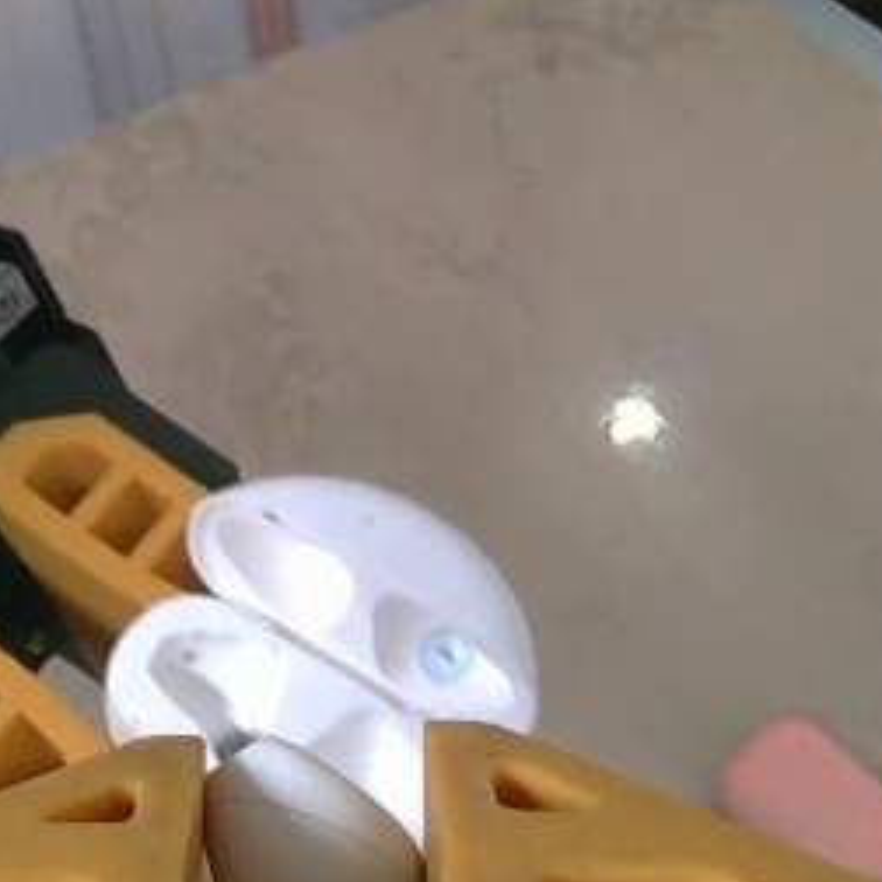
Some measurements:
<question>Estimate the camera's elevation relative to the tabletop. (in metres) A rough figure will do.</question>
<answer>0.47 meters</answer>
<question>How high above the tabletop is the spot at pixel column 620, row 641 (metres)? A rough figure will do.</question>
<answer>0.00 meters</answer>
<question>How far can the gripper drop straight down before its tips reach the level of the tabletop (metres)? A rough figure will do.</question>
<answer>0.38 meters</answer>
